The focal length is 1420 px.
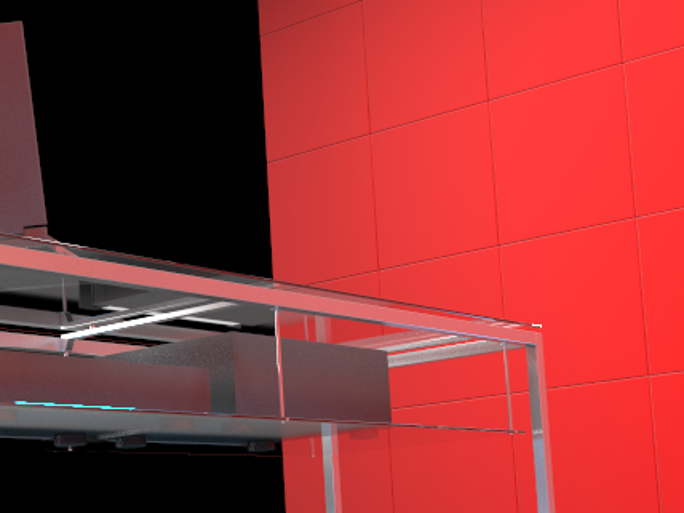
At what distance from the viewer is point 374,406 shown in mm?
2583

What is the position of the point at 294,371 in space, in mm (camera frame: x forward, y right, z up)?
(2419, -81, -197)

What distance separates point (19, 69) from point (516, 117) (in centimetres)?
311

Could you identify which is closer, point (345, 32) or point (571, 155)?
point (571, 155)

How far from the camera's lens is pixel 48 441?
7.47 feet

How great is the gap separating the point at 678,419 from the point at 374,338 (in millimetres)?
1811

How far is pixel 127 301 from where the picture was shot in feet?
7.38

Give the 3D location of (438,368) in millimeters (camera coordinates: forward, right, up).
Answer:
(4861, 332, -385)

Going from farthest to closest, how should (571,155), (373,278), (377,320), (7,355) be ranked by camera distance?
1. (373,278)
2. (571,155)
3. (377,320)
4. (7,355)

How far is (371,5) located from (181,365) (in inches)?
122

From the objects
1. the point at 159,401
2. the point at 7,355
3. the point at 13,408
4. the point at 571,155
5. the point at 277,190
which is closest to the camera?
the point at 13,408

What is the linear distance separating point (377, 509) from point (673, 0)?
76.8 inches

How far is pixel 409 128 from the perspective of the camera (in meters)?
5.07

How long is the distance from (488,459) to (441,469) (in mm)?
186

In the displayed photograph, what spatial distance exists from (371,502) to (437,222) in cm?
101

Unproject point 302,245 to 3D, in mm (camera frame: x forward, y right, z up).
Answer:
(5303, -146, 40)

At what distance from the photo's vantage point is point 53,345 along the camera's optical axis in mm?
2487

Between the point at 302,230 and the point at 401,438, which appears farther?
the point at 302,230

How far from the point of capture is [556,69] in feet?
15.5

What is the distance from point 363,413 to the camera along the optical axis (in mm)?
2552

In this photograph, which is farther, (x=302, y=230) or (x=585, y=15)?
(x=302, y=230)

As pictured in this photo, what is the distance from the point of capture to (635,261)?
4462mm

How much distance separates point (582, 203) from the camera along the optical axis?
460cm
